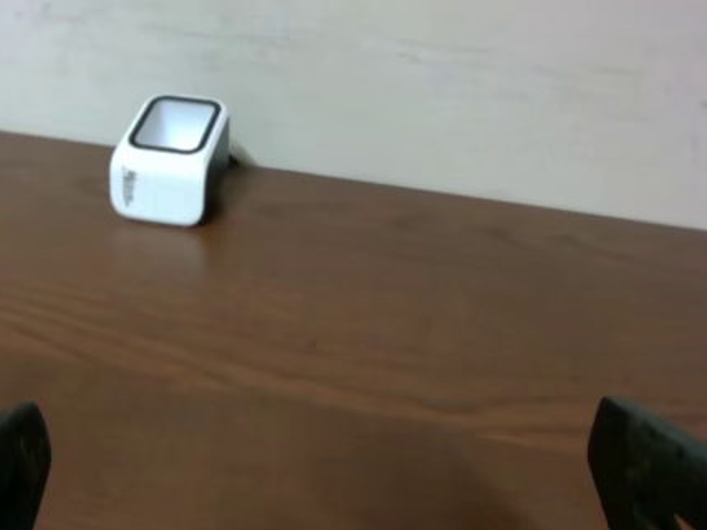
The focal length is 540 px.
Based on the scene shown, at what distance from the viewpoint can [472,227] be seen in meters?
0.524

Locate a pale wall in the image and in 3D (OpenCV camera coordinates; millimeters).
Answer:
[449, 58], at (92, -199, 522)

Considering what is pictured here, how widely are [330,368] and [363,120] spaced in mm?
312

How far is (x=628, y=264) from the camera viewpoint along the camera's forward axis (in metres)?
0.495

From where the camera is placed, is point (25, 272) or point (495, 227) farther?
point (495, 227)

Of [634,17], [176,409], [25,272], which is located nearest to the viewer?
[176,409]

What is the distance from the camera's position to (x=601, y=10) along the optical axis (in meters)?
0.489

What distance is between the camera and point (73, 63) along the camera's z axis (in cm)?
56.6

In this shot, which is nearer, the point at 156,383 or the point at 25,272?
the point at 156,383

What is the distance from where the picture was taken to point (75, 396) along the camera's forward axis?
0.298m

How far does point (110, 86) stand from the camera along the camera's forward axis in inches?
22.63

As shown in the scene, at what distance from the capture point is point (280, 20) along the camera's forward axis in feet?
1.710

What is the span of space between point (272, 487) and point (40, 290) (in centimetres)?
23.7

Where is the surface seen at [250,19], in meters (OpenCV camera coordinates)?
(-0.103, -0.245, 0.523)

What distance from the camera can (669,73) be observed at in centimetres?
51.0

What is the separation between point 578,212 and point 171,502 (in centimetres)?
48.9

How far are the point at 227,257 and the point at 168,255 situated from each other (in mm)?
49

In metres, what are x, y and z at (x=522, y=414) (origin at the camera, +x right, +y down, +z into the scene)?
(0.099, 0.088, 0.326)
